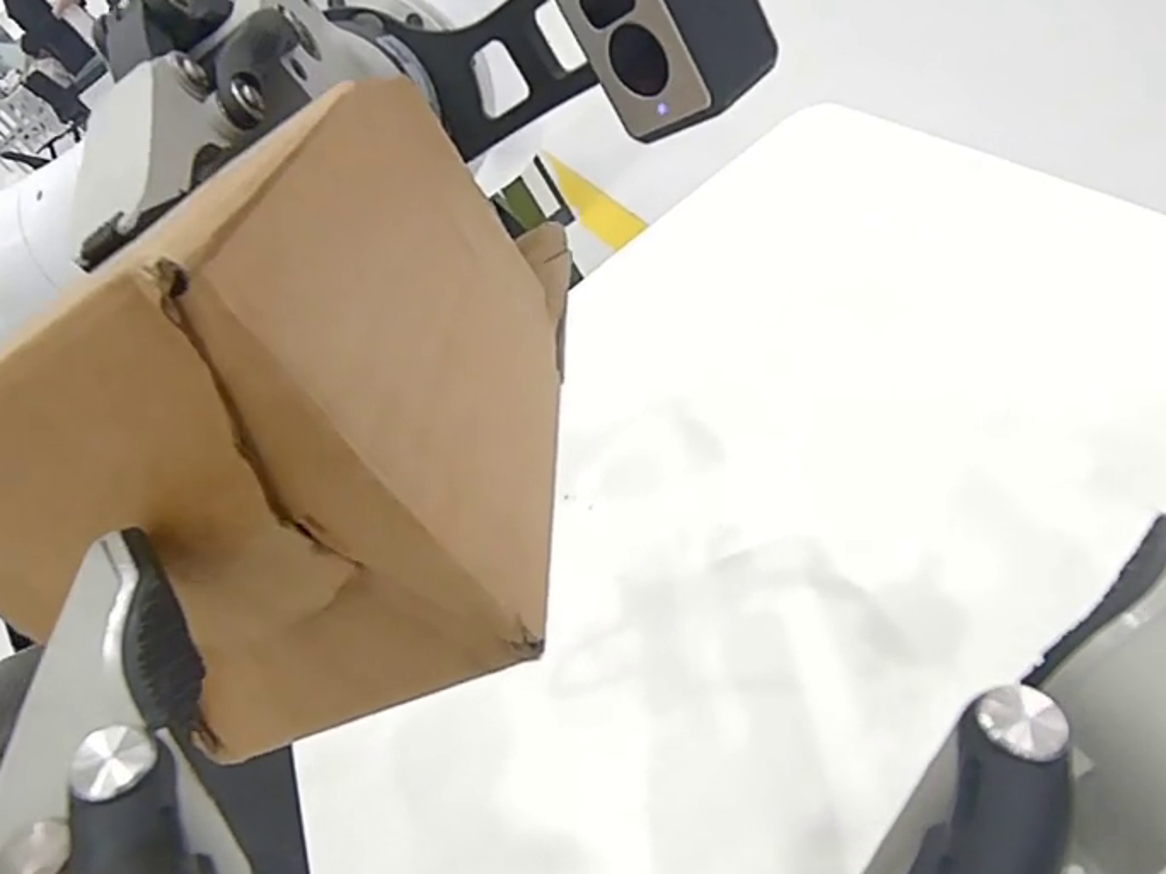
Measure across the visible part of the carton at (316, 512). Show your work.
Physical size ≈ 8.5 cm
Opposite edges: (106, 265), (460, 682)
Size in the image = √((460 - 106)² + (682 - 265)²) = 547 px
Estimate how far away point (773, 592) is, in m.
0.412
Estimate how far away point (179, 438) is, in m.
0.113
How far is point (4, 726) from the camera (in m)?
0.607
